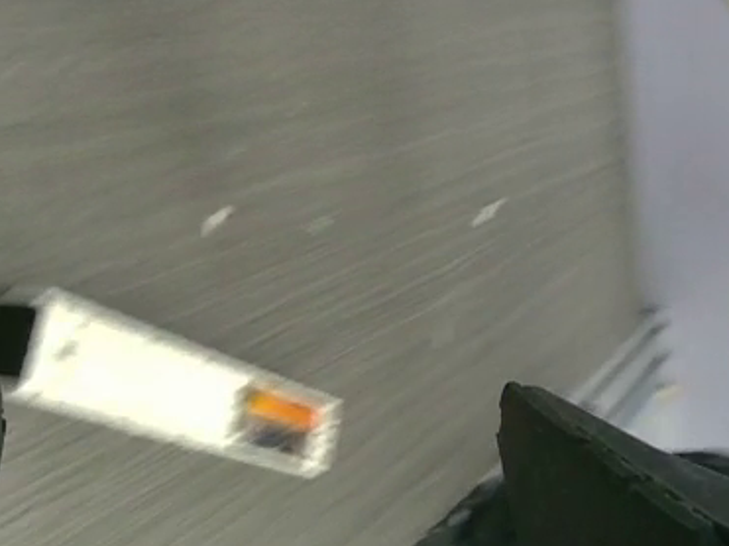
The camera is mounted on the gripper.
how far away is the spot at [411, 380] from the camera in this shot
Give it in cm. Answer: 44.0 centimetres
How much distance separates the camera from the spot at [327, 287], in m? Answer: 0.378 metres
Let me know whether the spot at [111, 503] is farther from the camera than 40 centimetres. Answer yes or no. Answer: no
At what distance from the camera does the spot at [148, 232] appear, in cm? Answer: 28.8 centimetres
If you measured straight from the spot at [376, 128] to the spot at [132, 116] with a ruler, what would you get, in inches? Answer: 6.1 inches
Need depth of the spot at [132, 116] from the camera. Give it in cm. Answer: 28.2 centimetres
